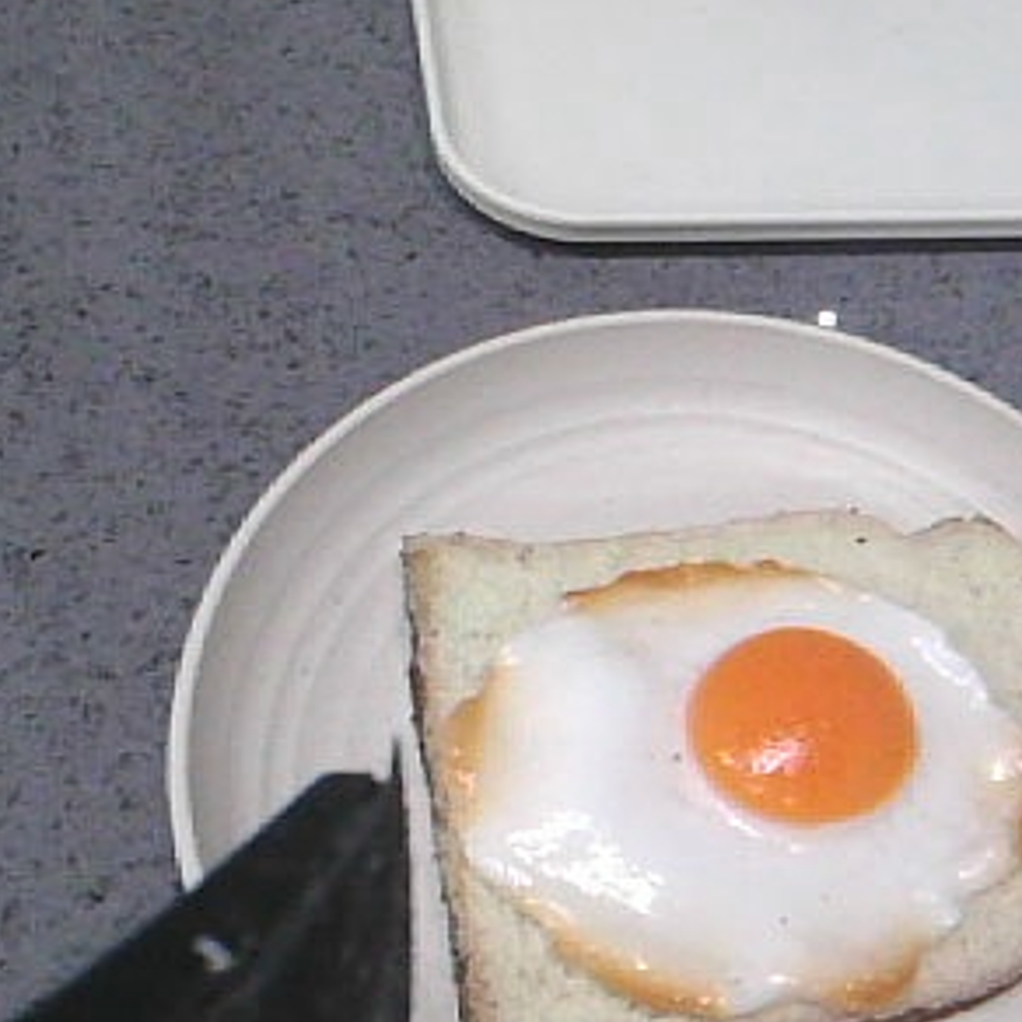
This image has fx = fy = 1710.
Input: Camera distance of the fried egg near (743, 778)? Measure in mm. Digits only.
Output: 300
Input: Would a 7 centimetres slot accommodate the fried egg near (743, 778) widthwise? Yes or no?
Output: no
